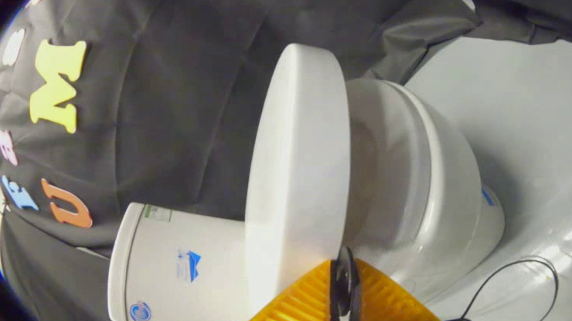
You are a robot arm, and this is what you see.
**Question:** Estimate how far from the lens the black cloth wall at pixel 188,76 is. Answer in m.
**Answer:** About 0.808 m.

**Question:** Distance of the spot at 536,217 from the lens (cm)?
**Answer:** About 29.0 cm.

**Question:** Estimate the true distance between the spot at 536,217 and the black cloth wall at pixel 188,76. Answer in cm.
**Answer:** About 111.0 cm.

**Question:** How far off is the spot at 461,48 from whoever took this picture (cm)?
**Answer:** About 61.7 cm.

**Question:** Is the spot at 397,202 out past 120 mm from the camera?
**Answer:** Yes.

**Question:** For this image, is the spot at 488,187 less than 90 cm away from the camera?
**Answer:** Yes.

